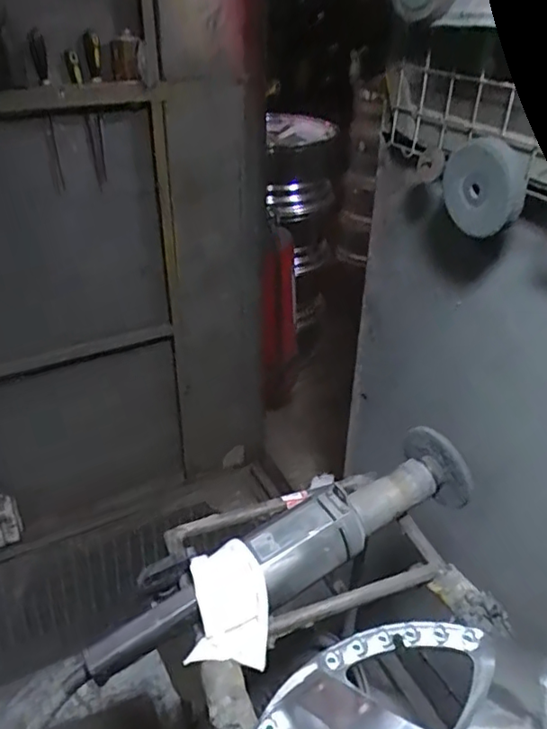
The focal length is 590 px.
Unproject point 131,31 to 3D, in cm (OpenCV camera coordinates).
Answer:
(-27.7, -65.0, 114.6)

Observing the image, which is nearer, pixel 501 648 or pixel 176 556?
pixel 501 648

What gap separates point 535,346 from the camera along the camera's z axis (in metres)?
0.796

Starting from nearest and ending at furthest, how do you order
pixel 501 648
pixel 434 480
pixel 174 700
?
1. pixel 501 648
2. pixel 434 480
3. pixel 174 700

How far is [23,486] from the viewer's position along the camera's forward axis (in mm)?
1652

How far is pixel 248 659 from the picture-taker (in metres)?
0.640

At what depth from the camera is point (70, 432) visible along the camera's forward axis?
65.21 inches

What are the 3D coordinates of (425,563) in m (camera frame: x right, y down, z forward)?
(0.193, 0.252, 0.741)

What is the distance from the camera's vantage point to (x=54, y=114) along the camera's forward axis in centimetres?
121.9

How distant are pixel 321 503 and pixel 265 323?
0.995 m

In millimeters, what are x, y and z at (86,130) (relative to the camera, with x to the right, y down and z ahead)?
(-415, -519, 1301)

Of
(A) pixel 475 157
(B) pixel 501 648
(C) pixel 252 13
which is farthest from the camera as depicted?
(C) pixel 252 13

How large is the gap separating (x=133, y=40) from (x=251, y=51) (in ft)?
0.771

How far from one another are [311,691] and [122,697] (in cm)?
86.5

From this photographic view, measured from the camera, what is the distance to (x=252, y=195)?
1427 millimetres

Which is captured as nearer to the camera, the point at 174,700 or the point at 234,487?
the point at 174,700

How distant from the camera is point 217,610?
65.4 cm

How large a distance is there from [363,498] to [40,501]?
1245mm

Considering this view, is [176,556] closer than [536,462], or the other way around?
[176,556]

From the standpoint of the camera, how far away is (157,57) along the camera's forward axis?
119.1cm

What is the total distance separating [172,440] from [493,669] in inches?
53.42

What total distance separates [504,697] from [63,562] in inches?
49.17

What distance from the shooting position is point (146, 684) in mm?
1303
